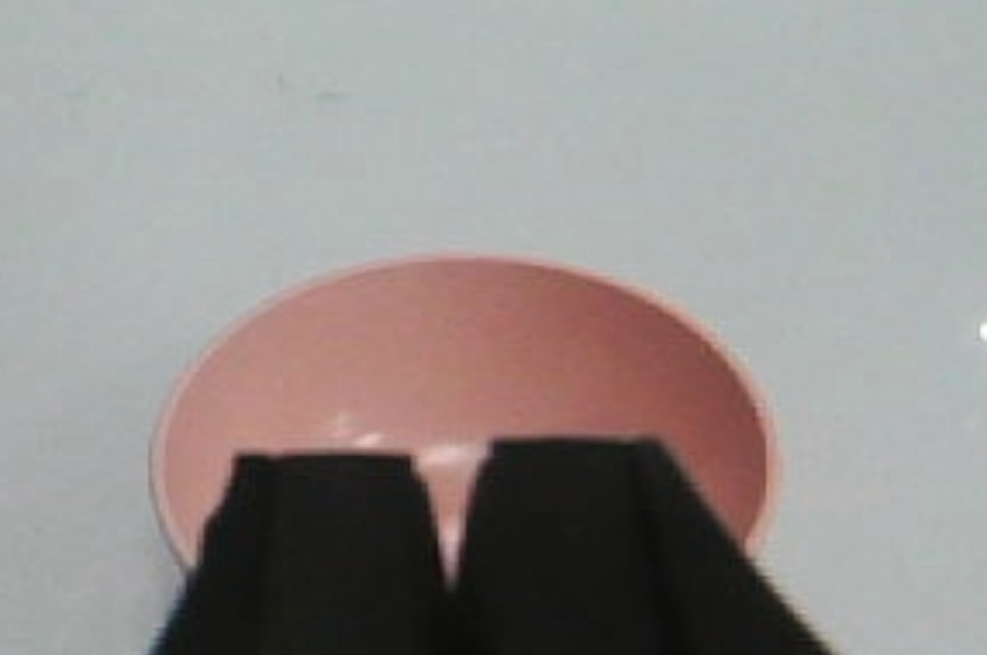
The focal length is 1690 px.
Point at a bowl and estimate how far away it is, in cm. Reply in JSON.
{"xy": [440, 356], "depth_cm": 42.3}
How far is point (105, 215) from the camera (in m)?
0.547
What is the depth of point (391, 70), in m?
0.631
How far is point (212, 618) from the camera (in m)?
0.092
